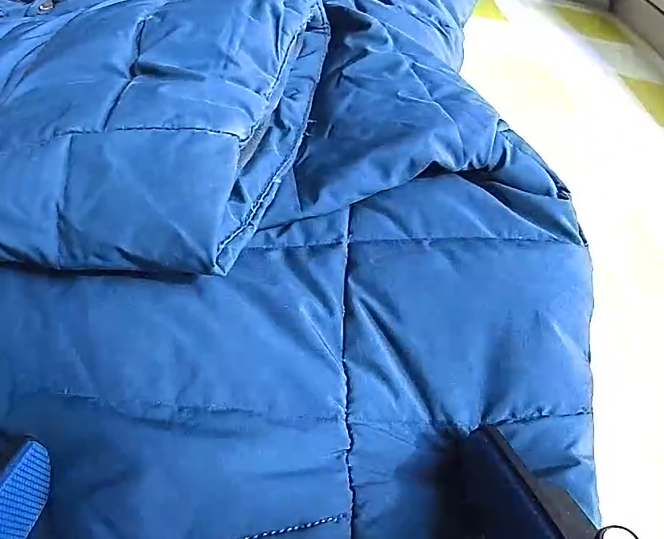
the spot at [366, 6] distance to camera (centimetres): 19.3
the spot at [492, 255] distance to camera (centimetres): 12.9
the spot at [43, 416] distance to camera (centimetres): 10.0
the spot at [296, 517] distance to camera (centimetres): 9.2
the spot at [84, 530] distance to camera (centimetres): 8.6
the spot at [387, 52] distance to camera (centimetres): 17.3
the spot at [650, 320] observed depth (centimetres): 15.0
